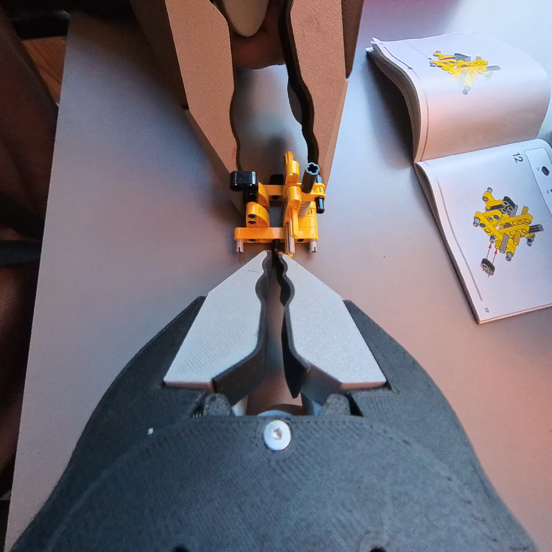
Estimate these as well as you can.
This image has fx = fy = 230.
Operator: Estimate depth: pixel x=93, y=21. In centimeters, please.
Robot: 20.0 centimeters or so.
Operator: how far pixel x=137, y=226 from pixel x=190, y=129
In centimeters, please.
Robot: My estimate is 8.6 centimeters.
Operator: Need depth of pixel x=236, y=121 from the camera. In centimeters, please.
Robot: 18.0 centimeters or so.
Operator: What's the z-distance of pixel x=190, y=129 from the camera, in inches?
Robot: That's 7.0 inches.
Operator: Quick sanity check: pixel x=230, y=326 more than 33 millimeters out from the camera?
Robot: yes
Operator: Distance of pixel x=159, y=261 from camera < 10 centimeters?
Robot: no
